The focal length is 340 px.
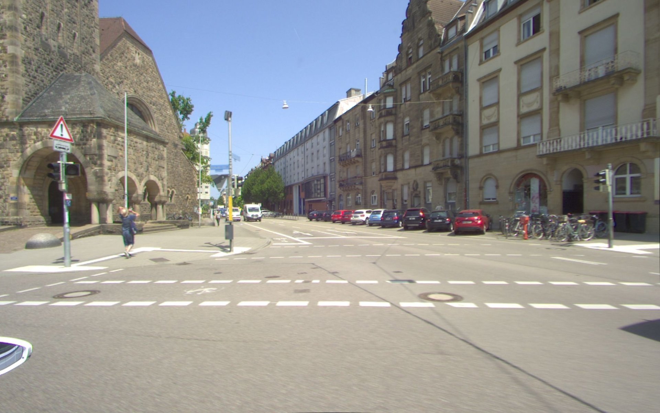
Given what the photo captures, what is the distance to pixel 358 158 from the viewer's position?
46514 mm

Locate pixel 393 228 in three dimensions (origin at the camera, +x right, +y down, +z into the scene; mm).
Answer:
(5640, 1351, 30371)

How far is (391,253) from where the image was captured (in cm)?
1313

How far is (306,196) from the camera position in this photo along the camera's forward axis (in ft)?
230

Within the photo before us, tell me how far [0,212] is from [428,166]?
108ft

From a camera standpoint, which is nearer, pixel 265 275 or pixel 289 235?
pixel 265 275

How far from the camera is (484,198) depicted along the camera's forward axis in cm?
2727

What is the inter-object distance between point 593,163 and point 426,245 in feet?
38.2

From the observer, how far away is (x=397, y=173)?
38.9 meters

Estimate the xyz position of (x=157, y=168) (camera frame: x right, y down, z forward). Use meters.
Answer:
(-13.19, -3.26, 25.81)

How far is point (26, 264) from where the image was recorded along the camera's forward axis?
1115 cm

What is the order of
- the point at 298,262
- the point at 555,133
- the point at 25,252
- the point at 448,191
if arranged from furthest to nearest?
the point at 448,191
the point at 555,133
the point at 25,252
the point at 298,262

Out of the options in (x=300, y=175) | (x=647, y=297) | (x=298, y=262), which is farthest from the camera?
(x=300, y=175)

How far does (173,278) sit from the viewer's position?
8631 millimetres

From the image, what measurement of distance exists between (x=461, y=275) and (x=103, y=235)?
2032 centimetres

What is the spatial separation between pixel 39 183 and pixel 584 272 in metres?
28.8

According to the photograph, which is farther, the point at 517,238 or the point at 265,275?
the point at 517,238

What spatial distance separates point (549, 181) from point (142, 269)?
23.5m

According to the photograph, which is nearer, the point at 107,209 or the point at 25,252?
the point at 25,252

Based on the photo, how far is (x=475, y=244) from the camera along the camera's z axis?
16.1 m

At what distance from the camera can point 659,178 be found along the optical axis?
54.7 ft

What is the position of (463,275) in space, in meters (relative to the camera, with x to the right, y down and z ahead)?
(3.27, 1.49, 8.30)

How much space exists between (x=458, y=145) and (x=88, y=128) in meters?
27.5
